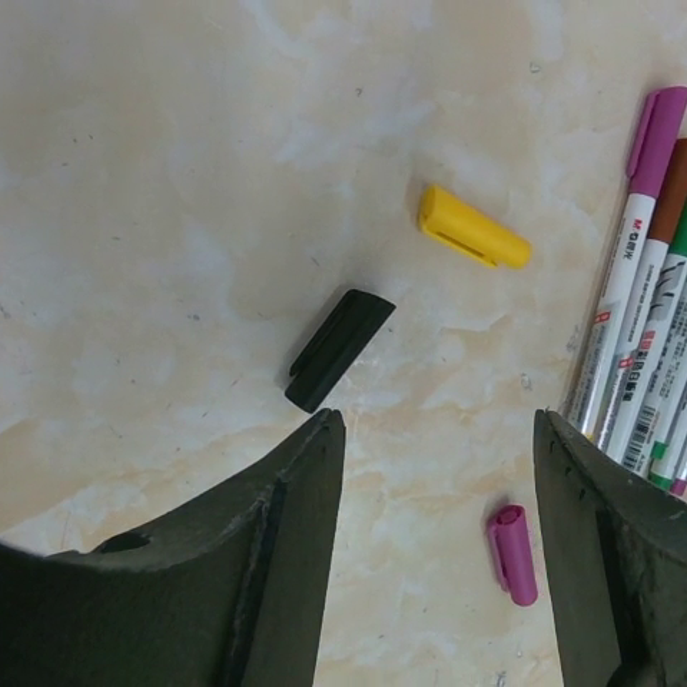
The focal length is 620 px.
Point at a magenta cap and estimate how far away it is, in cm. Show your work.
Position in the image: (664, 106)
Opposite edges: (638, 191), (670, 88)
Apparent span = √((670 - 638)² + (191 - 88)²) = 108 px
Actual span ≈ 3.9 cm
Distance = focal length × actual span / apparent span = 620 × 3.9 / 108 = 22.4 cm
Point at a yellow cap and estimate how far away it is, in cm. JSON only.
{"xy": [454, 222], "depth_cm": 19.3}
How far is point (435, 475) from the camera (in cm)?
22.2
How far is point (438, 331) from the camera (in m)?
0.210
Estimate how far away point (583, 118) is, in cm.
22.0
